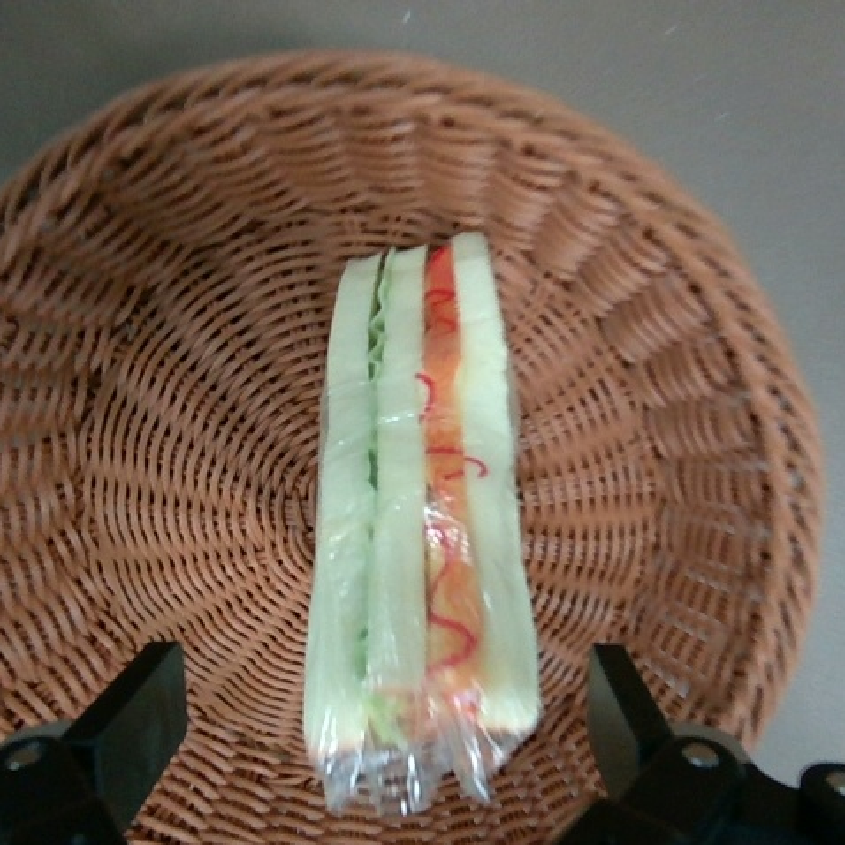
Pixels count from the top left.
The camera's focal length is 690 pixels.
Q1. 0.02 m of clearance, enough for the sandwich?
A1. no

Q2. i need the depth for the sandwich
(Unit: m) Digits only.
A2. 0.154

